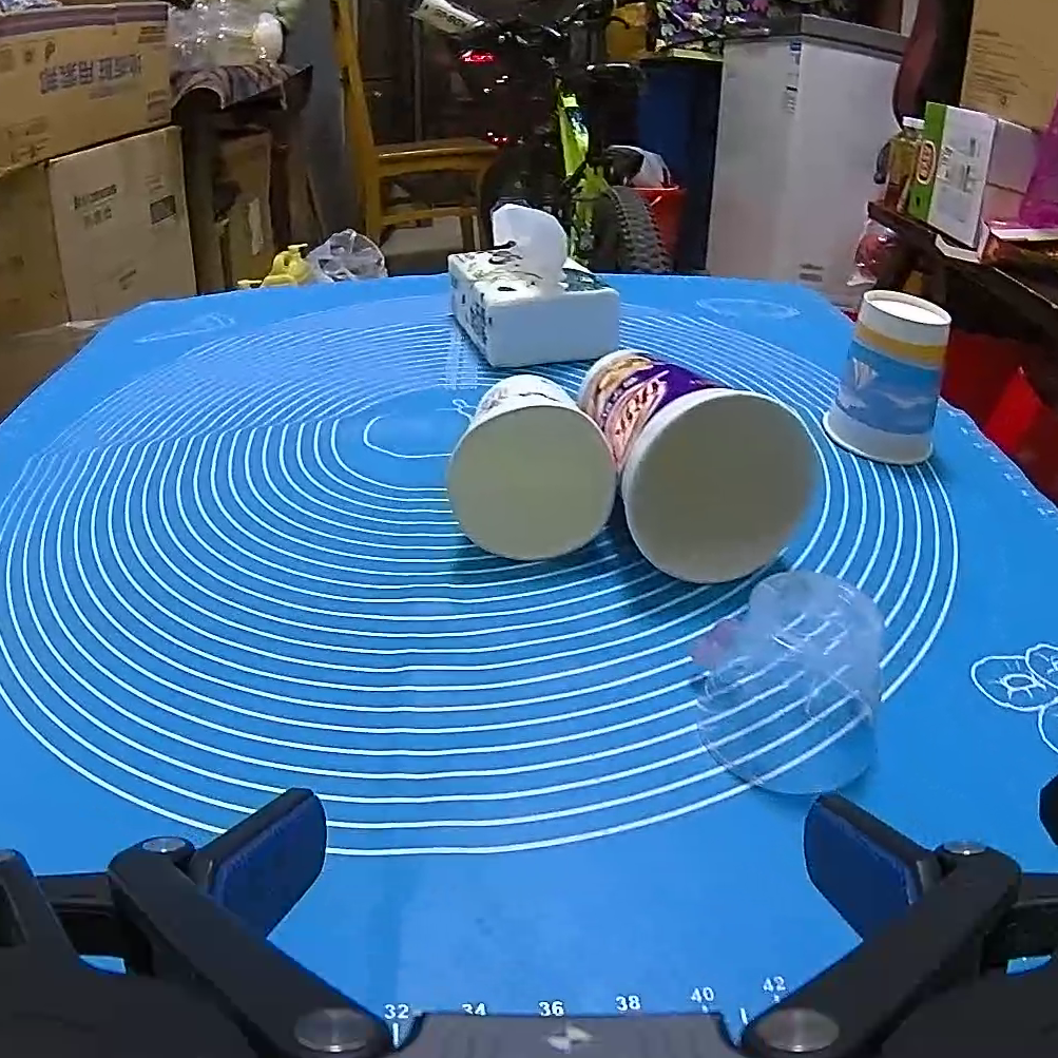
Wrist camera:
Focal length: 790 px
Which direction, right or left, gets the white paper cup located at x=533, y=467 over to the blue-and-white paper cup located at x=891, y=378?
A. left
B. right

B

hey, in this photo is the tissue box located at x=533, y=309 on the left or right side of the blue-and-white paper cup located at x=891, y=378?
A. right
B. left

B

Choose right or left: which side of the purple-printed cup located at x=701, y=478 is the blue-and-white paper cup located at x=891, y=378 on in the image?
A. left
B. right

B

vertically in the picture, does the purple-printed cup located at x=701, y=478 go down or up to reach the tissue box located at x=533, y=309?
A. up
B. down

A

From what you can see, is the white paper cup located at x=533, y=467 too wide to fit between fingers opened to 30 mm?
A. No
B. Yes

B

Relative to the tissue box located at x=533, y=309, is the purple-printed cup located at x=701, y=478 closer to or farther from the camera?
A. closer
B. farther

A

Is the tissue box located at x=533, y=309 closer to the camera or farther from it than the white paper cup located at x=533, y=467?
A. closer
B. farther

B

